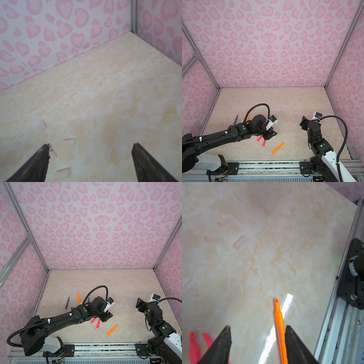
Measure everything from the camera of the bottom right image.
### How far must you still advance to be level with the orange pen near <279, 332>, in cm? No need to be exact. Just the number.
8

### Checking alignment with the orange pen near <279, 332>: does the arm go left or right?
right

